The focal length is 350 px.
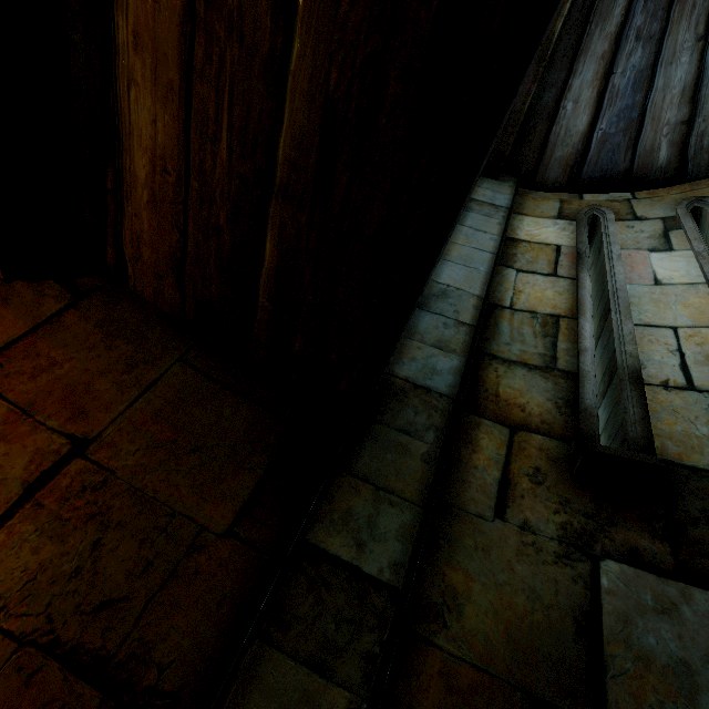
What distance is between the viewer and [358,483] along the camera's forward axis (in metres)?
1.81

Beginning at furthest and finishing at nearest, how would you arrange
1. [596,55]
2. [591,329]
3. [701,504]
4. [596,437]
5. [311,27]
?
[596,55] → [591,329] → [596,437] → [701,504] → [311,27]

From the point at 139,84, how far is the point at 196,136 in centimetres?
24

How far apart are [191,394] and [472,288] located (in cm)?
231

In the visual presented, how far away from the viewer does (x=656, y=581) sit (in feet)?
5.20

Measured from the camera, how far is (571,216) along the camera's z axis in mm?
4195

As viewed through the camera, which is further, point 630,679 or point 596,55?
point 596,55

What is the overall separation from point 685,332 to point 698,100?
9.59ft

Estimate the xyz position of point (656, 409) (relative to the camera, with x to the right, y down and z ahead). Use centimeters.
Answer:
(187, 34, 219)

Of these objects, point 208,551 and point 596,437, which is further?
point 596,437

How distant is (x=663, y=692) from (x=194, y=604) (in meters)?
1.86

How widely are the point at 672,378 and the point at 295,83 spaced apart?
2776 millimetres

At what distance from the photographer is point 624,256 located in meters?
3.43

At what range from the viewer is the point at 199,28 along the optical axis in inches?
41.4

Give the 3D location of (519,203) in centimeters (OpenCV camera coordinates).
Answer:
(209, -192, 450)

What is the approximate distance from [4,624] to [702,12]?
647cm

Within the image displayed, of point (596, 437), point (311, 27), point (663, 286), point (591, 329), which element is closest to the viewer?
point (311, 27)

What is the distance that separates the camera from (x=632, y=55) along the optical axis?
363cm

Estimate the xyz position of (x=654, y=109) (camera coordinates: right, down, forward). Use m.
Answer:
(3.23, -2.65, 3.83)

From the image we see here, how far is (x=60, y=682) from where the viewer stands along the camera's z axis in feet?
4.21

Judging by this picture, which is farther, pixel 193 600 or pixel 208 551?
pixel 208 551

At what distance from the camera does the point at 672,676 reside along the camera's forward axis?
1364mm

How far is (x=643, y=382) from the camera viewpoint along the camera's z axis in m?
2.30
